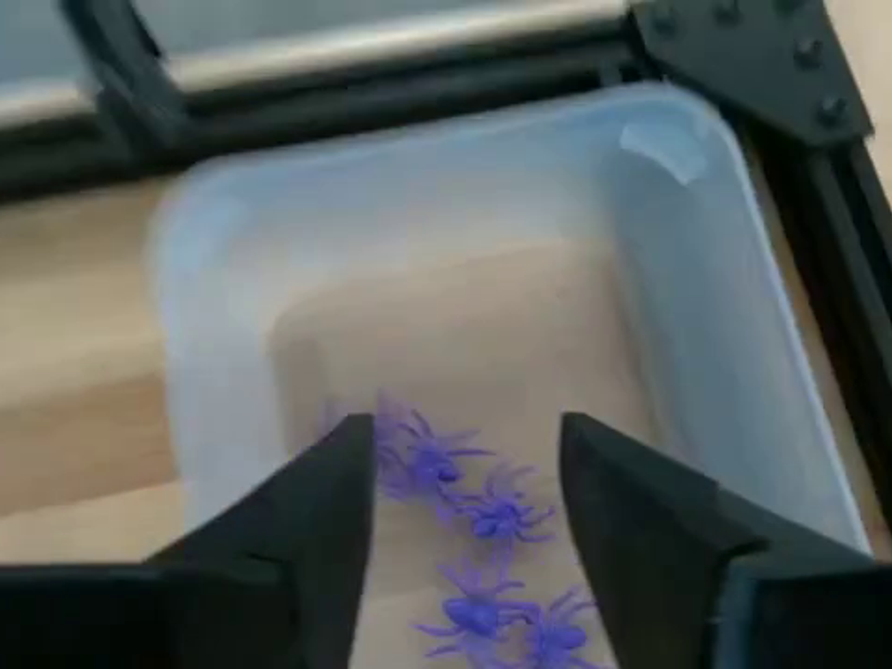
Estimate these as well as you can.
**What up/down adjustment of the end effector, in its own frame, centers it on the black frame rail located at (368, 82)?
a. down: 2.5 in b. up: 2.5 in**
b.

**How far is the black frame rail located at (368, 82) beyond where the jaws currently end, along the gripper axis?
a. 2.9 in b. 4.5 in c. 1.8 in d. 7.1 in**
b.

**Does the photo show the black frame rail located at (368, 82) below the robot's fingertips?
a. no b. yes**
a.

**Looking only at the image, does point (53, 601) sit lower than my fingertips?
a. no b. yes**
b.

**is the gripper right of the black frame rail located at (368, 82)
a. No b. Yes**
b.

